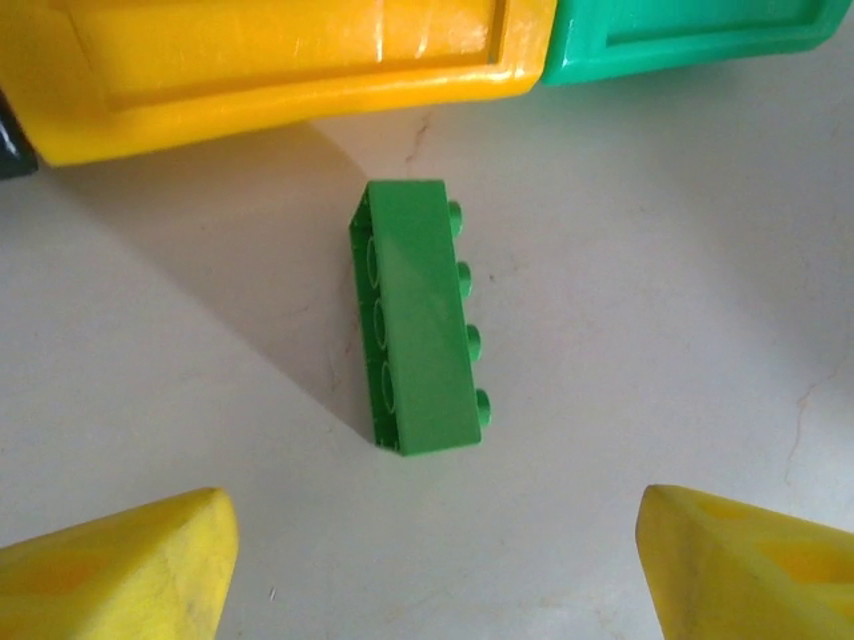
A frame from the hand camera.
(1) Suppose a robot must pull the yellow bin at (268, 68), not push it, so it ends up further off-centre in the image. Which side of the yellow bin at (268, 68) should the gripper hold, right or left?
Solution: left
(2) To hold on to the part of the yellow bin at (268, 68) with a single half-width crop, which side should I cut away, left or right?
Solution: right
